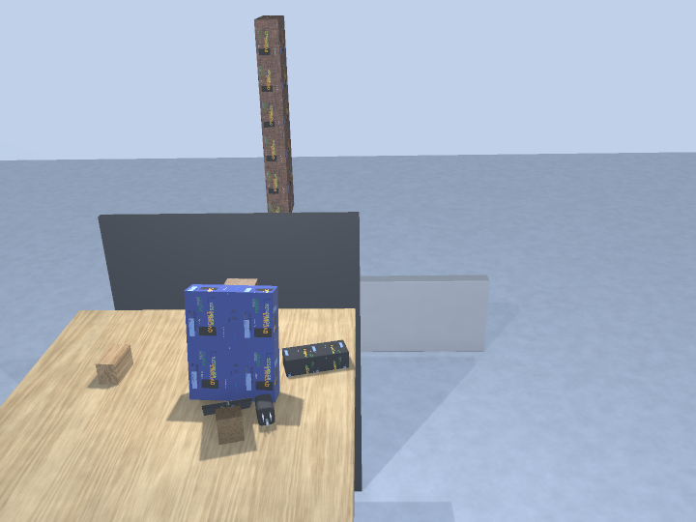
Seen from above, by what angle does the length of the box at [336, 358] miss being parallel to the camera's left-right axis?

14°.

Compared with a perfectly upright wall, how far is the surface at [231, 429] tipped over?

0°.

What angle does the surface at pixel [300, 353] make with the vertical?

89°.

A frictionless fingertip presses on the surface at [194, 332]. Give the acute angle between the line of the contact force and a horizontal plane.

12°.

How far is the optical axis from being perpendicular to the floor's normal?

24°.

